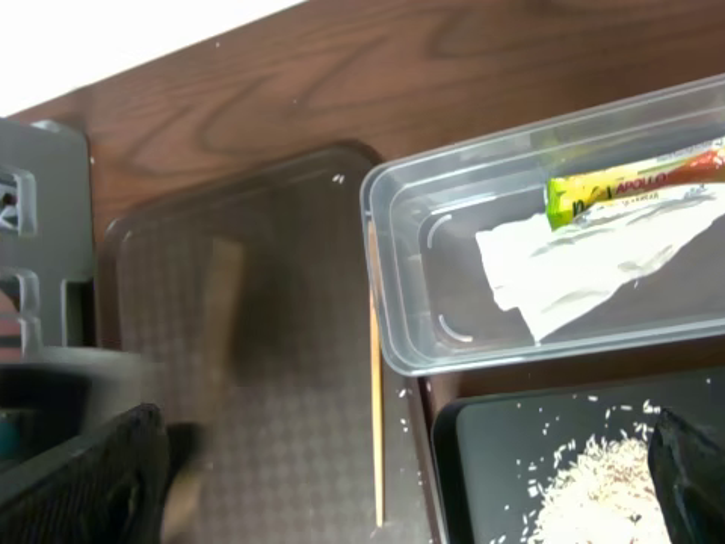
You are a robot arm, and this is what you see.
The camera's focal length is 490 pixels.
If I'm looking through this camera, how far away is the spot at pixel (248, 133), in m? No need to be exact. 0.47
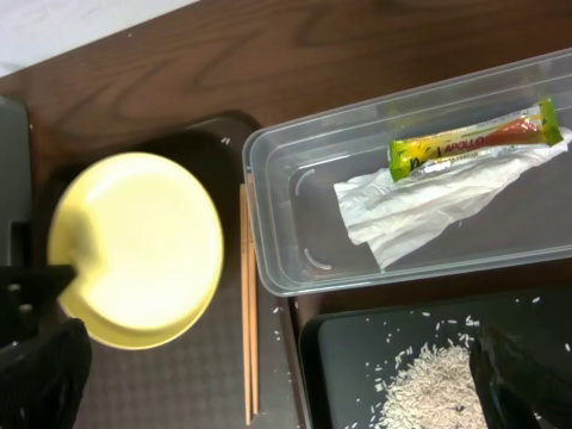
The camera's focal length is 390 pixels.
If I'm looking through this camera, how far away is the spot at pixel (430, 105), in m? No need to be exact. 0.32
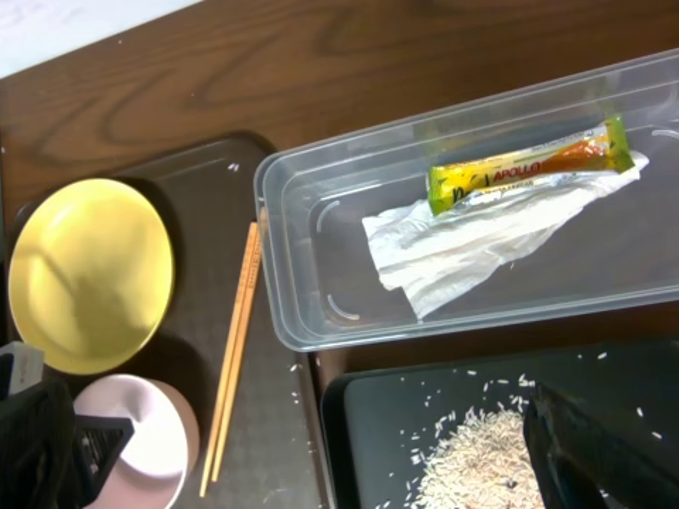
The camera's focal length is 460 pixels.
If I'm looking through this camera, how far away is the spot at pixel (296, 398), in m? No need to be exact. 0.38
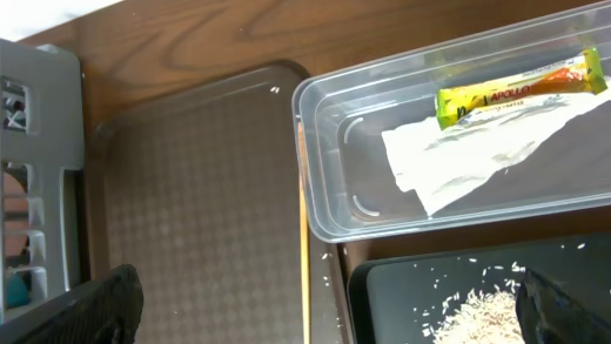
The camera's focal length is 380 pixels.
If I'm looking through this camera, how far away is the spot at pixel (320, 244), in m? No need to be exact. 0.39
